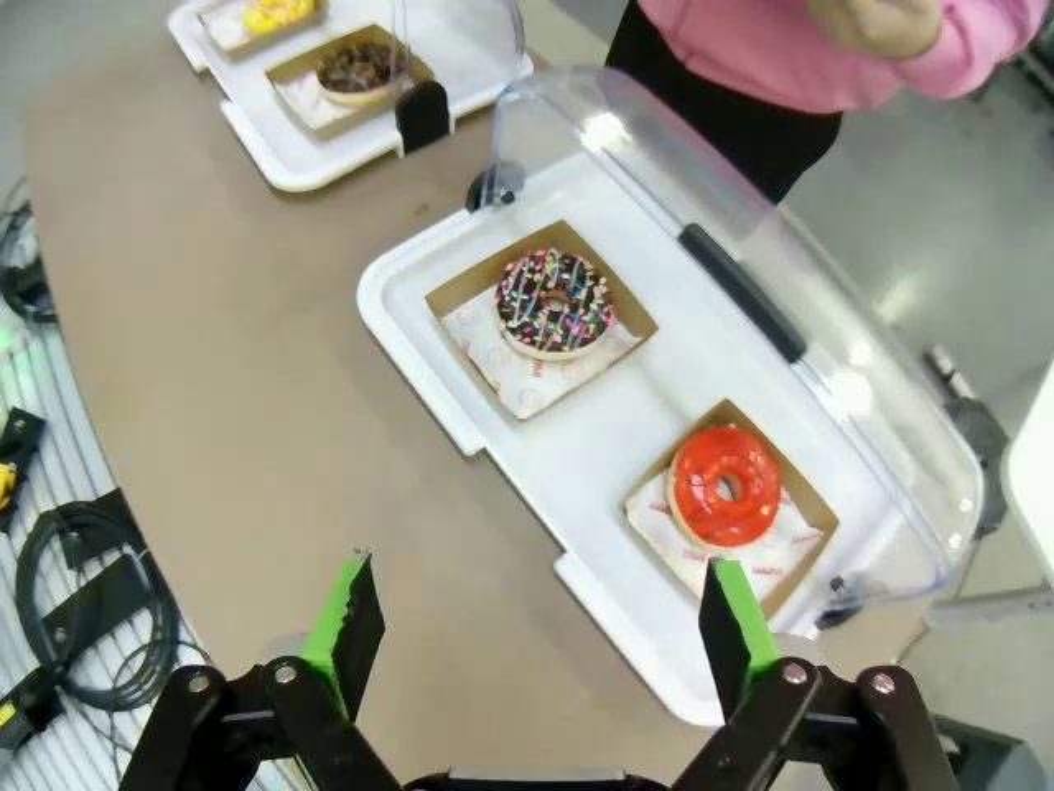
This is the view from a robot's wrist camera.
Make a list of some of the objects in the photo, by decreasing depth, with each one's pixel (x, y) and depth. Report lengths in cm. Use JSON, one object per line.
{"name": "clear plastic lid", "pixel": [470, 46], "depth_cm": 59.9}
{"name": "white plastic tray", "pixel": [473, 65], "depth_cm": 58.9}
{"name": "chocolate sprinkle donut", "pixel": [358, 68], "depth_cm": 54.2}
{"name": "brown cardboard box", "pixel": [287, 71], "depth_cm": 54.0}
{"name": "coiled black cable", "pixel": [160, 653], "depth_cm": 48.9}
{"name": "brown cardboard box", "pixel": [486, 274], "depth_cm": 48.3}
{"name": "chocolate donut", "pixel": [550, 304], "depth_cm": 46.9}
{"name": "white plastic tray", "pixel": [575, 465], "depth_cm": 45.4}
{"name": "red frosted donut", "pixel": [723, 483], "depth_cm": 44.7}
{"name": "brown cardboard box", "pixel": [807, 501], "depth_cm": 44.0}
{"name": "clear plastic lid", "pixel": [792, 294], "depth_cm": 29.9}

